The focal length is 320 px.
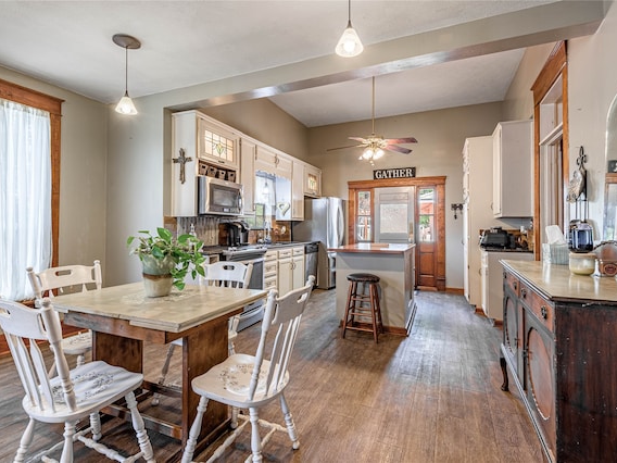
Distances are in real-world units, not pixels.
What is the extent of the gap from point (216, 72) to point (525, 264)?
324 centimetres

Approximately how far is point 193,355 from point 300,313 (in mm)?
624

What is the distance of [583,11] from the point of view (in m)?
2.28

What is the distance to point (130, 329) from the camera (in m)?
1.46

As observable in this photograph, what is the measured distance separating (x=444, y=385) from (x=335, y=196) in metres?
4.92

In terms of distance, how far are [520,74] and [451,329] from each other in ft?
11.4

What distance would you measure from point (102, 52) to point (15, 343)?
8.85 ft

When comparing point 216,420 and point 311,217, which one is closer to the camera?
point 216,420

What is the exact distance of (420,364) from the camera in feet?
9.47

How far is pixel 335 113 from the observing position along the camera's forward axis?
6.35 m

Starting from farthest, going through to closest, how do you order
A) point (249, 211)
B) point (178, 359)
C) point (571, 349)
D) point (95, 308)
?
point (249, 211) > point (178, 359) > point (95, 308) > point (571, 349)

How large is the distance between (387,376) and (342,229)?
415 cm

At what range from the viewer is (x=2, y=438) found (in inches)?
69.8

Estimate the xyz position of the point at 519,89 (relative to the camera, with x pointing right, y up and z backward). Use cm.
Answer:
(282, 190, -447)

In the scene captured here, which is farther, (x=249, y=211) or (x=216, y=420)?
(x=249, y=211)

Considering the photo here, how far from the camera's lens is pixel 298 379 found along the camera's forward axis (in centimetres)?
257

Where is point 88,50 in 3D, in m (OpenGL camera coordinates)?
(-1.97, 1.62, -2.79)

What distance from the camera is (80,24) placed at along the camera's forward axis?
2423mm

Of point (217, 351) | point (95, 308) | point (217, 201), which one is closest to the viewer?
point (95, 308)

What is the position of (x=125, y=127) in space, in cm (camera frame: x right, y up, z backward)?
(-227, 128, -387)

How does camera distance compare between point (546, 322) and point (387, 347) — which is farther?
point (387, 347)

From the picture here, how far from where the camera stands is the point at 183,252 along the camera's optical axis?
180 centimetres

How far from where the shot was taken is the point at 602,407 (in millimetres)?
1265
